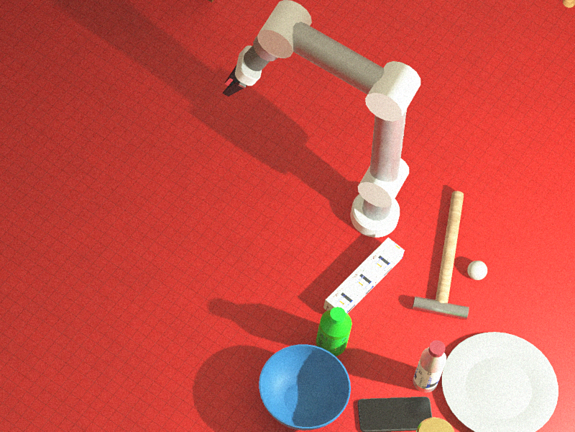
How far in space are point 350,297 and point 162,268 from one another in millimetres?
382

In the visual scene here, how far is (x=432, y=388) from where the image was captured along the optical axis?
3261mm

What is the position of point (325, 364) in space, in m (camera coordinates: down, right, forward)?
(0.287, 0.074, 3.245)

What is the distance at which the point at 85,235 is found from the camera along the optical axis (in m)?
3.386

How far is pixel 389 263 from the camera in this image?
3.370 m

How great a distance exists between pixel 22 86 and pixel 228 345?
742mm

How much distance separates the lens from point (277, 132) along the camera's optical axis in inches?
139.79

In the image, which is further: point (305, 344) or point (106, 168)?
point (106, 168)

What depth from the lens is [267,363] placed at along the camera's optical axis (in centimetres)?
320.3

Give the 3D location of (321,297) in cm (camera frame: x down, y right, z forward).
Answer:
(16.2, 6.8, 335.9)

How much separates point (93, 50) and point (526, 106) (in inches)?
37.24

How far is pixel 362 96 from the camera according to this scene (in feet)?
11.868

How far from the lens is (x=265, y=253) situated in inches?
133.81

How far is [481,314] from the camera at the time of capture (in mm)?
3370

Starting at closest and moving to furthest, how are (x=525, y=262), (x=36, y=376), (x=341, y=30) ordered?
(x=36, y=376) → (x=525, y=262) → (x=341, y=30)

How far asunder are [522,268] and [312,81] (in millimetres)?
616

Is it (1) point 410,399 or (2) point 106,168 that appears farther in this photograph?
(2) point 106,168

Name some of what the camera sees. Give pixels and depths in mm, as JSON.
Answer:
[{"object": "box", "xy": [365, 276], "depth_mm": 3350}, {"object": "phone", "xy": [393, 413], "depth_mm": 3233}]
